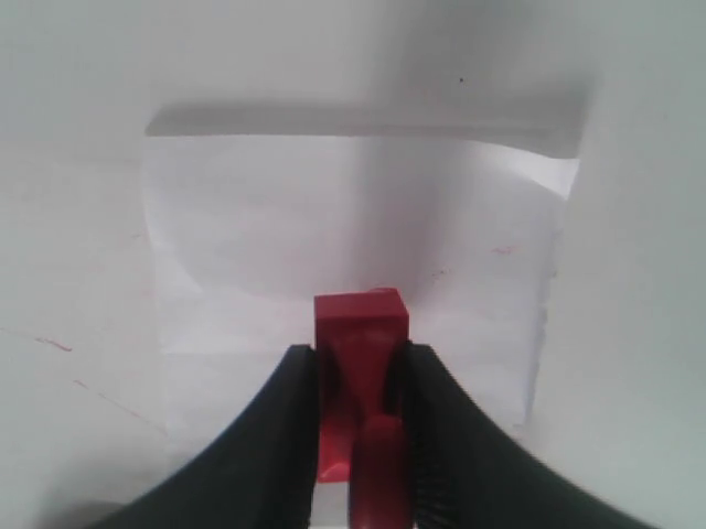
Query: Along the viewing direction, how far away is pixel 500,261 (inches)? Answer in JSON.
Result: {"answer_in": 6.0}
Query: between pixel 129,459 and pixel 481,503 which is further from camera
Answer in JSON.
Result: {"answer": "pixel 129,459"}
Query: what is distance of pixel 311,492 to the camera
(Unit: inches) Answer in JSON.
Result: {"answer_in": 2.6}
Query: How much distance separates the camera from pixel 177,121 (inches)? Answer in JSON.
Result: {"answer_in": 5.8}
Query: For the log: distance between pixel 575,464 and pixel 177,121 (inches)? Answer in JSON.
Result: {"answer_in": 6.0}
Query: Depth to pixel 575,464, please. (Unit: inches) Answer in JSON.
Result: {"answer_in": 6.5}
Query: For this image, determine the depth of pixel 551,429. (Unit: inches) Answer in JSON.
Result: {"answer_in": 6.5}
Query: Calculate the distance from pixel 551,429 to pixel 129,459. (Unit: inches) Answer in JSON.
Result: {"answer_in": 5.0}
